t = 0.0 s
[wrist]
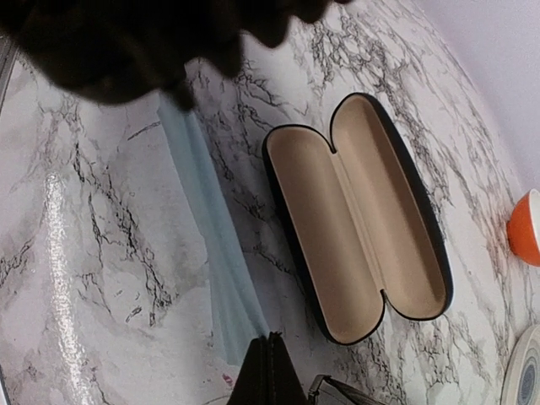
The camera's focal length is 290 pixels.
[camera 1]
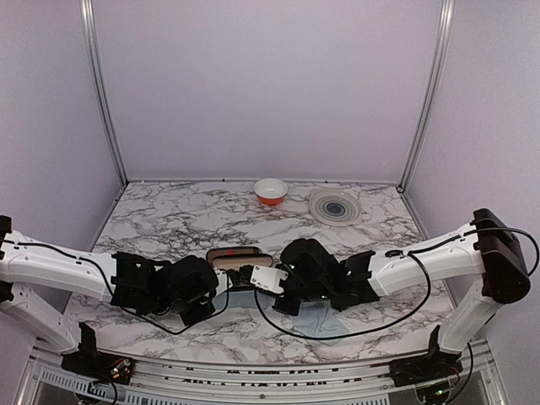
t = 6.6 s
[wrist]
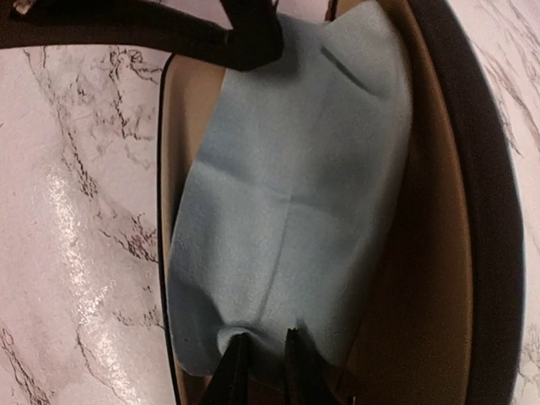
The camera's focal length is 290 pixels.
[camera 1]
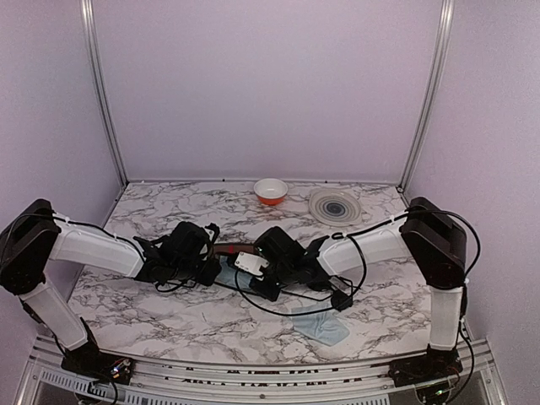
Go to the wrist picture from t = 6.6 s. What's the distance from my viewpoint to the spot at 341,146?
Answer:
106 millimetres
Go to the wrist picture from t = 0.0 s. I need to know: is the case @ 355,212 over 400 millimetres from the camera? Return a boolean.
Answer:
false
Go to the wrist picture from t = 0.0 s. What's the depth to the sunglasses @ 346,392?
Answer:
151 millimetres
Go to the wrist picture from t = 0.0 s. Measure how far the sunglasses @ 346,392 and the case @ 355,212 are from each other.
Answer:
126 millimetres
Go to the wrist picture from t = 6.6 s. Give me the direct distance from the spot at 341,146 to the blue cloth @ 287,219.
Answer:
34 millimetres
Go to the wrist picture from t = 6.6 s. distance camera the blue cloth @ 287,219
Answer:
104 millimetres
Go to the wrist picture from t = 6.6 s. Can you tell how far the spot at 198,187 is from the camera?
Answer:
103 millimetres
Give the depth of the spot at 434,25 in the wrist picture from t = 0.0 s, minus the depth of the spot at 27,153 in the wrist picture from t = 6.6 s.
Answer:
405 millimetres
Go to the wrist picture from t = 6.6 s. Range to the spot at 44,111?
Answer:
100 millimetres
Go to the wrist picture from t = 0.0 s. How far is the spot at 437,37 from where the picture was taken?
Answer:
468 millimetres
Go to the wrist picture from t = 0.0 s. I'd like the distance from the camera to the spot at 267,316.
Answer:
179 millimetres
